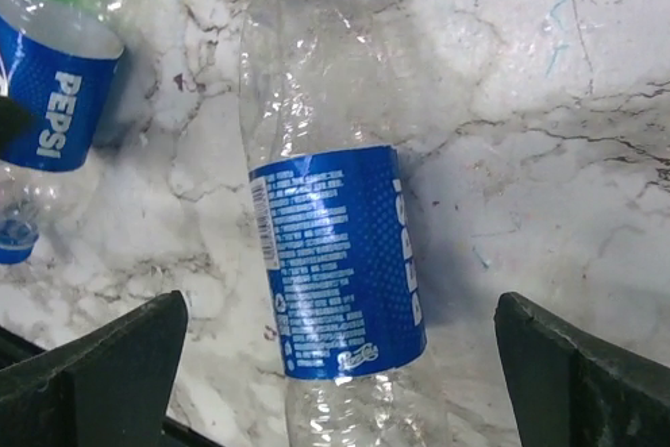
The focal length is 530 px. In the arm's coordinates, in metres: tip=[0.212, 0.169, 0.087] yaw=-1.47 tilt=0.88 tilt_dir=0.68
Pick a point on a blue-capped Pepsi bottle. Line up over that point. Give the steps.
Blue-capped Pepsi bottle: at (365, 407)
Spot straight below the gripper: (402, 276)
Offset right in the picture ≈ -0.013 m
Offset up in the picture ≈ -0.050 m
Picture right, in the arm's axes = (cos(yaw), sin(yaw)) = (cos(-1.47), sin(-1.47)) = (0.101, -0.995)
Picture up, in the arm's axes = (-sin(yaw), cos(yaw)) = (0.995, 0.101)
Move = offset right · picture right + offset up · picture up = -0.013 · (0.101, -0.995) + (-0.050) · (0.995, 0.101) = (-0.051, 0.008) m
Target = tip + move = (0.212, 0.169) + (-0.051, 0.008) = (0.161, 0.177) m
Length of the move = √((-0.051)² + 0.008²) = 0.052 m
Lined up already (within 0.02 m)? 0.052 ≥ 0.02, so no
